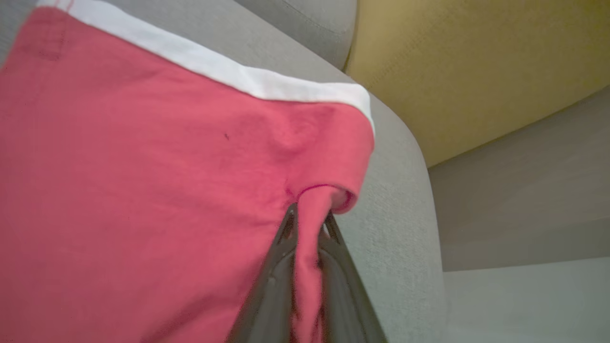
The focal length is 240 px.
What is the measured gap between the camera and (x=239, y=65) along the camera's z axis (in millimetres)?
187

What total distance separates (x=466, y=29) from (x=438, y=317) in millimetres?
352

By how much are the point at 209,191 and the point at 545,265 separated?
0.715 metres

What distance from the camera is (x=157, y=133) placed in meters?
0.150

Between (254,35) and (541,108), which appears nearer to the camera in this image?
(254,35)

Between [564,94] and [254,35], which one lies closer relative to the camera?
[254,35]

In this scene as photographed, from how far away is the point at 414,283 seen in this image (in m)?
0.219

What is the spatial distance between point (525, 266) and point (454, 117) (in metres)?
0.408

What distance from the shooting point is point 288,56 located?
25.3 cm

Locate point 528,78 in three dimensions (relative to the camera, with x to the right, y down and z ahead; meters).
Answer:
(0.326, -0.165, 0.328)

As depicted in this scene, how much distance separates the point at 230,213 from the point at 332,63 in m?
0.370

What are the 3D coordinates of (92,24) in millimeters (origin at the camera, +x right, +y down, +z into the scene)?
(-146, -115, 153)

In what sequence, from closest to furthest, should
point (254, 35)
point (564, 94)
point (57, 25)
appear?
point (57, 25), point (254, 35), point (564, 94)

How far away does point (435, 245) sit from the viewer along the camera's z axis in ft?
0.894

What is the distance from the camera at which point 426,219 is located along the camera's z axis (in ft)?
0.926

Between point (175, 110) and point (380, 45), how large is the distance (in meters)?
0.373

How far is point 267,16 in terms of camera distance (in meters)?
0.342

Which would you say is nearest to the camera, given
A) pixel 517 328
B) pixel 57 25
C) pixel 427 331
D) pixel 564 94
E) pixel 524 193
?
pixel 57 25

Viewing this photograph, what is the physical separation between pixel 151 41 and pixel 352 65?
36.8cm

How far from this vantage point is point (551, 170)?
1.253 ft

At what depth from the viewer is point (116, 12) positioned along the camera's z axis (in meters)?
0.160

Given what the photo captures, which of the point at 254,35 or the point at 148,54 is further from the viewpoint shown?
the point at 254,35

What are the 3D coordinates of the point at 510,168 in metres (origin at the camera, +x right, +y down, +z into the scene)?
(0.390, -0.043, 0.436)
